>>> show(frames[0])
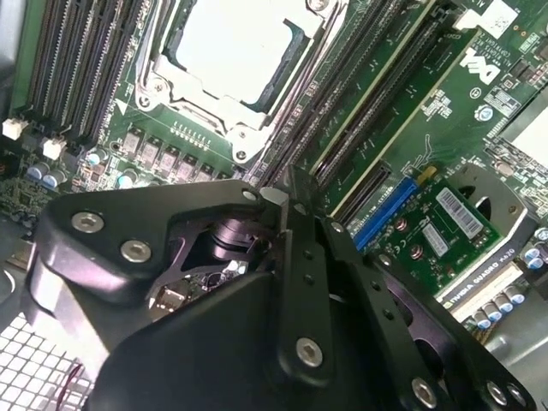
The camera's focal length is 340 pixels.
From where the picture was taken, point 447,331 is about 98 mm away.
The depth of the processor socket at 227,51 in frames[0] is 153 mm.
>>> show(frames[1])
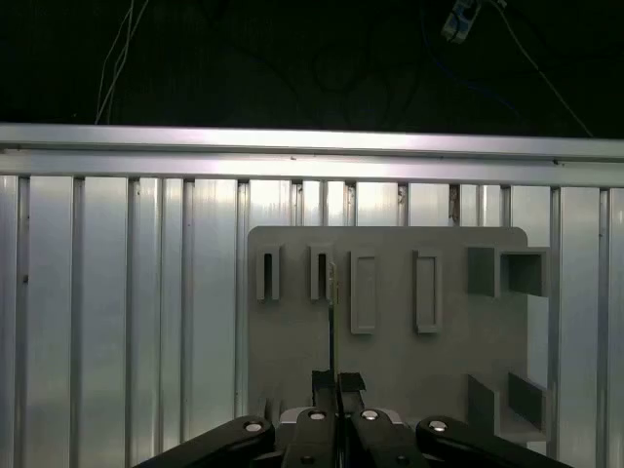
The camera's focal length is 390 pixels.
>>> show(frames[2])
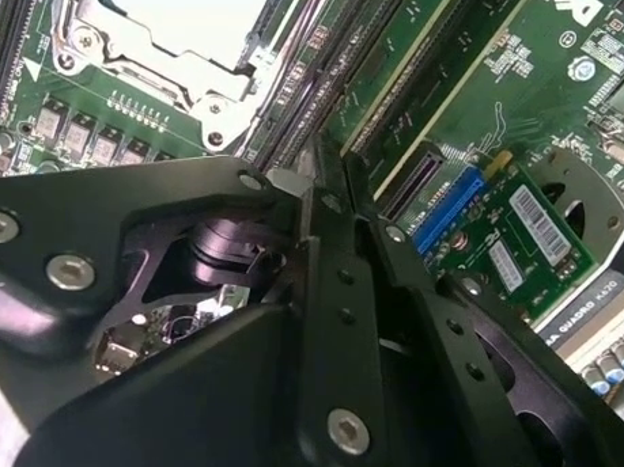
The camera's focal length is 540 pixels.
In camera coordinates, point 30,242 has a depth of 73 mm.
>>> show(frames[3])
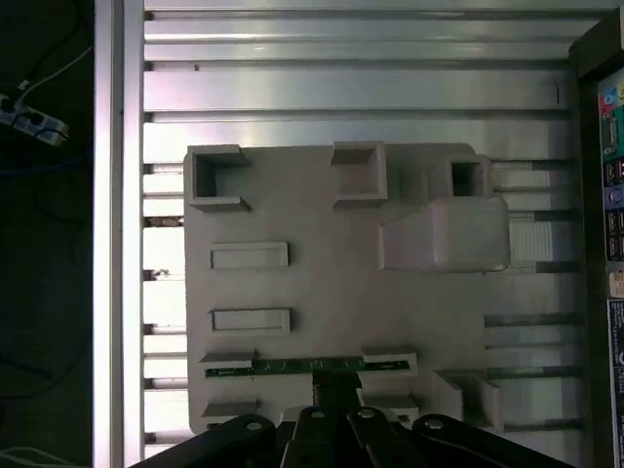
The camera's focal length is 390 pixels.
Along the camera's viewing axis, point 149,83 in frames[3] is 293 mm out.
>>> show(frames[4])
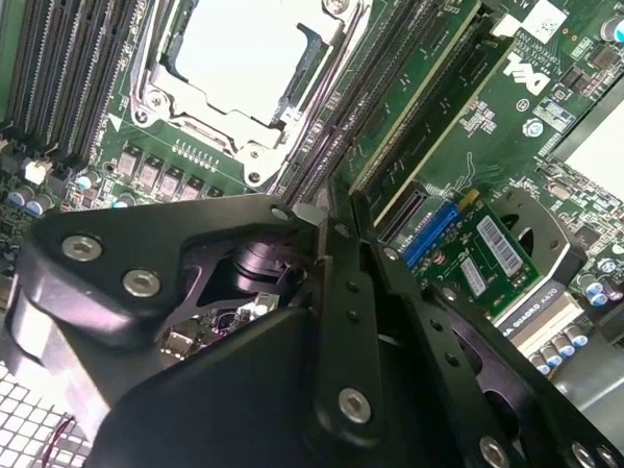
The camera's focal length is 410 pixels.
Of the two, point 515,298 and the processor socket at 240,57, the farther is the processor socket at 240,57.
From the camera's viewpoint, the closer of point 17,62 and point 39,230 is point 39,230.
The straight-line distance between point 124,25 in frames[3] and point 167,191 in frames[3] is 134 mm.
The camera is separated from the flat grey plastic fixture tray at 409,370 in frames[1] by 281 mm.
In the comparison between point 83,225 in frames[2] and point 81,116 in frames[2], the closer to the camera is point 83,225 in frames[2].
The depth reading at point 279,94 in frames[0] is 164 mm.
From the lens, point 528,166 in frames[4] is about 184 mm away.
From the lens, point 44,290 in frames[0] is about 72 mm away.
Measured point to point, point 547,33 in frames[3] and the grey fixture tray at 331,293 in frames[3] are 265 mm apart.
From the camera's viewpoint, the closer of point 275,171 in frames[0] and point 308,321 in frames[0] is point 308,321 in frames[0].
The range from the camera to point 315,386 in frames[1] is 146 mm.
